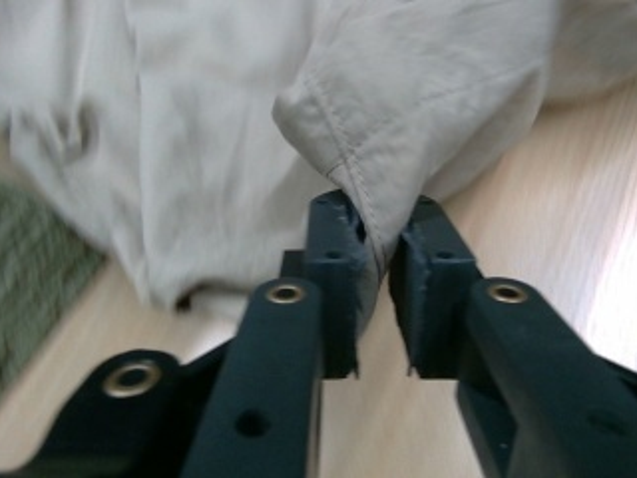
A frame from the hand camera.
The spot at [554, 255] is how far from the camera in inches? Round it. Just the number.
6
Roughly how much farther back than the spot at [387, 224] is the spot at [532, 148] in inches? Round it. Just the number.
3
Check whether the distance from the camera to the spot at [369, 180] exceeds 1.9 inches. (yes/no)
Yes
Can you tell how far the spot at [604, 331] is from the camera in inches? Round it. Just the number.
5
